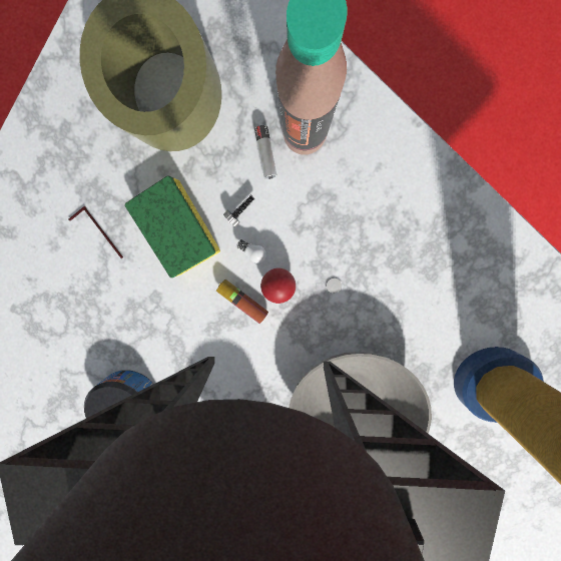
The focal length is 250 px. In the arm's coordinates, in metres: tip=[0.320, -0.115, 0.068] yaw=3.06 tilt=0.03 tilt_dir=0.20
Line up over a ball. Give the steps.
Ball: pixel (277, 286)
Going straight down, the gripper lands at: (281, 298)
Gap right in the picture: about -0.003 m
Gap up in the picture: about 0.024 m
Picture right, in the arm's axes = (cos(yaw), sin(yaw)) = (cos(3.06), sin(3.06)) = (-0.997, 0.082)
Picture up, in the arm's axes = (-sin(yaw), cos(yaw)) = (-0.082, -0.997)
Move = gap right * picture right + gap up * picture up = -0.003 * (-0.997, 0.082) + 0.024 * (-0.082, -0.997) = (0.001, -0.024) m
Target = tip + move = (0.320, -0.115) + (0.001, -0.024) = (0.321, -0.139) m
Length of the move = sqrt(0.001^2 + (-0.024)^2) = 0.024 m
Already lined up (within 0.02 m)? 0.024 >= 0.02, so no
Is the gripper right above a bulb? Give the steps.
Bulb: pixel (252, 250)
Going straight down, the gripper lands at: (281, 298)
Gap right in the picture: about -0.033 m
Gap up in the picture: about 0.058 m
Picture right, in the arm's axes = (cos(yaw), sin(yaw)) = (cos(3.06), sin(3.06)) = (-0.997, 0.082)
Picture up, in the arm's axes = (-sin(yaw), cos(yaw)) = (-0.082, -0.997)
Move = gap right * picture right + gap up * picture up = -0.033 * (-0.997, 0.082) + 0.058 * (-0.082, -0.997) = (0.028, -0.061) m
Target = tip + move = (0.320, -0.115) + (0.028, -0.061) = (0.348, -0.176) m
Length of the move = sqrt(0.028^2 + (-0.061)^2) = 0.067 m
Lined up (within 0.02 m)? 0.067 >= 0.02, so no
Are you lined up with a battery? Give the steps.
Battery: pixel (241, 301)
Going straight down, the gripper lands at: (281, 298)
Gap right in the picture: about -0.045 m
Gap up in the picture: about -0.001 m
Picture right, in the arm's axes = (cos(yaw), sin(yaw)) = (cos(3.06), sin(3.06)) = (-0.997, 0.082)
Picture up, in the arm's axes = (-sin(yaw), cos(yaw)) = (-0.082, -0.997)
Move = gap right * picture right + gap up * picture up = -0.045 * (-0.997, 0.082) + (-0.001) * (-0.082, -0.997) = (0.045, -0.003) m
Target = tip + move = (0.320, -0.115) + (0.045, -0.003) = (0.365, -0.118) m
Length of the move = sqrt(0.045^2 + (-0.003)^2) = 0.045 m
Lined up (within 0.02 m)? 0.045 >= 0.02, so no
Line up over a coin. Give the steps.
Coin: pixel (334, 286)
Going straight down, the gripper lands at: (281, 298)
Gap right in the picture: about 0.062 m
Gap up in the picture: about 0.018 m
Picture right, in the arm's axes = (cos(yaw), sin(yaw)) = (cos(3.06), sin(3.06)) = (-0.997, 0.082)
Picture up, in the arm's axes = (-sin(yaw), cos(yaw)) = (-0.082, -0.997)
Move = gap right * picture right + gap up * picture up = 0.062 * (-0.997, 0.082) + 0.018 * (-0.082, -0.997) = (-0.063, -0.013) m
Target = tip + move = (0.320, -0.115) + (-0.063, -0.013) = (0.257, -0.128) m
Length of the move = sqrt((-0.063)^2 + (-0.013)^2) = 0.064 m
Already lined up (within 0.02 m)? 0.064 >= 0.02, so no
